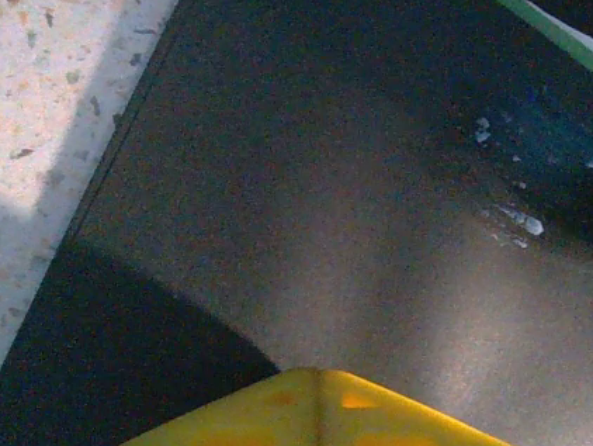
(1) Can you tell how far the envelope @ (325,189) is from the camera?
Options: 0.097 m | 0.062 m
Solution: 0.097 m
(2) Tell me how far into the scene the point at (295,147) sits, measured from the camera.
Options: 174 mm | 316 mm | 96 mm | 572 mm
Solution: 96 mm
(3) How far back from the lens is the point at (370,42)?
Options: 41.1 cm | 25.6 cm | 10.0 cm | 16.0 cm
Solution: 10.0 cm
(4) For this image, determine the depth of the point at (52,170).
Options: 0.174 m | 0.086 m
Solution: 0.086 m
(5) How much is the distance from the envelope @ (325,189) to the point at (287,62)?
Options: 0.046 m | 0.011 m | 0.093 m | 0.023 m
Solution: 0.023 m
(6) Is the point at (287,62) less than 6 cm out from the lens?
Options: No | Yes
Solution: No
